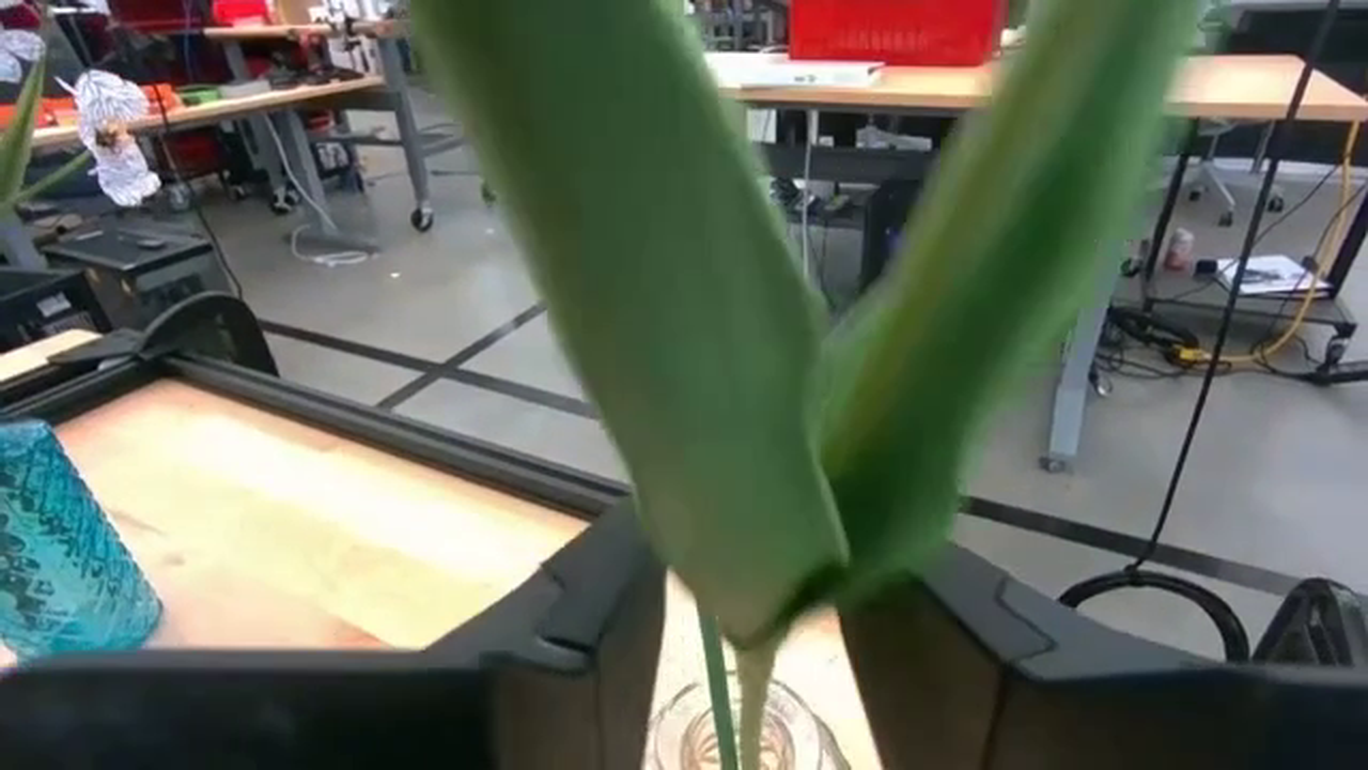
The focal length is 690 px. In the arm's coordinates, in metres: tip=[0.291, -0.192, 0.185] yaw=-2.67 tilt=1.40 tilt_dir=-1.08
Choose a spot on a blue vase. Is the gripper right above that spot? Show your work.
Blue vase: at (78, 599)
Where the gripper would land: (771, 762)
Error right in the picture ≈ -0.304 m
Error up in the picture ≈ 0.136 m
Picture right, in the arm's axes = (cos(yaw), sin(yaw)) = (cos(-2.67), sin(-2.67)) = (-0.891, -0.454)
Picture up, in the arm's axes = (-sin(yaw), cos(yaw)) = (0.454, -0.891)
Move = error right × picture right + error up × picture up = -0.304 × (-0.891, -0.454) + 0.136 × (0.454, -0.891) = (0.333, 0.017) m
Target = tip + move = (0.291, -0.192) + (0.333, 0.017) = (0.624, -0.175) m
Distance to move = √(0.333² + 0.017²) = 0.333 m
Lined up (within 0.02 m)? 0.333 ≥ 0.02, so no
